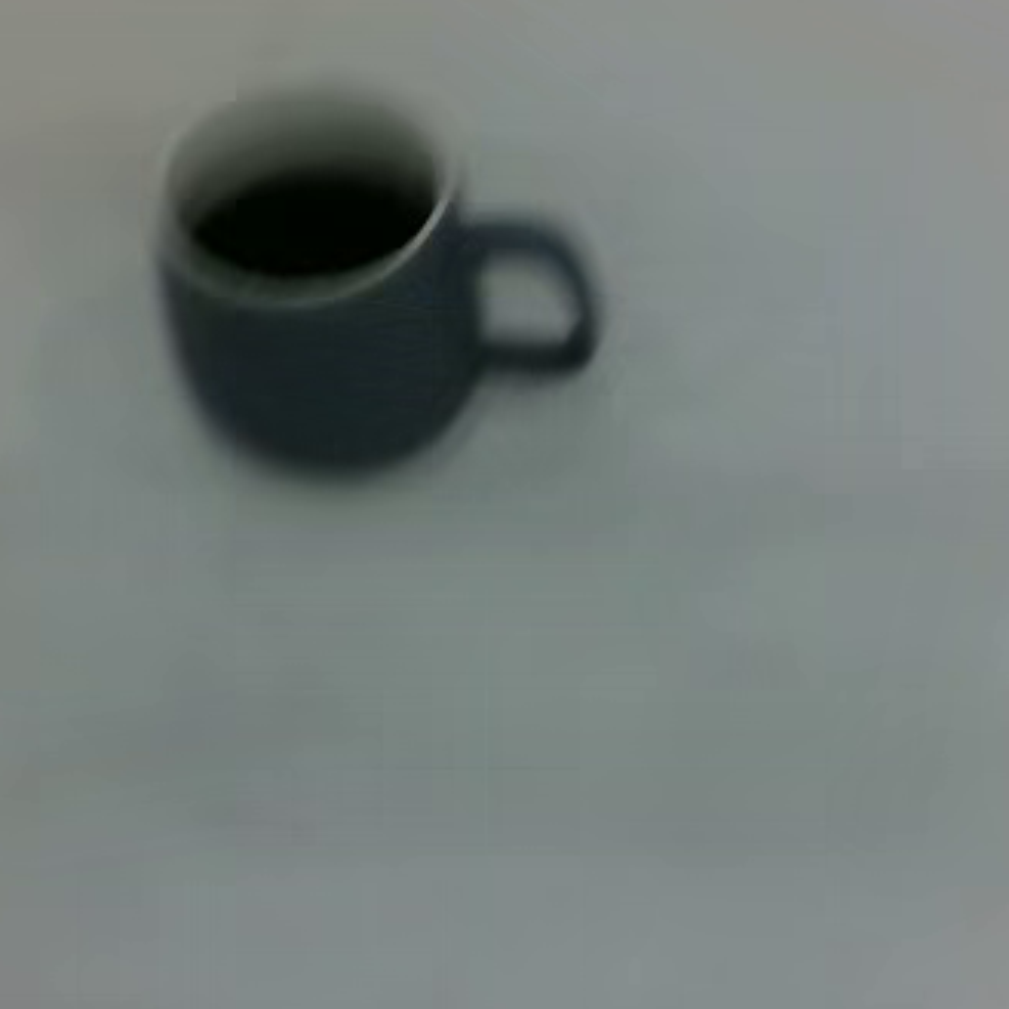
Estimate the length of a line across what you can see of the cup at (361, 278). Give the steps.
Actual size ≈ 10.8 cm
Edge pixels: (270, 103), (440, 430)
Size in pixels = √((440 - 270)² + (430 - 103)²) = 369 px
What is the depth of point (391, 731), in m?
0.530
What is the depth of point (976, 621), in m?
0.544
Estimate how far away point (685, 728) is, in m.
0.528
